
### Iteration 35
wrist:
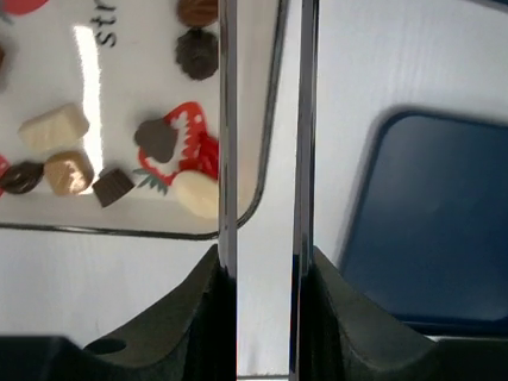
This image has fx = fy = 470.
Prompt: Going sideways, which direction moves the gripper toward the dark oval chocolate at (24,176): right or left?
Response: left


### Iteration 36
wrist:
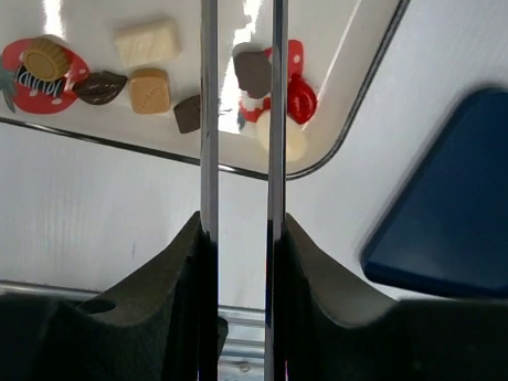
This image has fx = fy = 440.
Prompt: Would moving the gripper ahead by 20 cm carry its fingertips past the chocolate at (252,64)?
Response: Yes

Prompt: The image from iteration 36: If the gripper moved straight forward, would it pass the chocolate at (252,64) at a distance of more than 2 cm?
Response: Yes

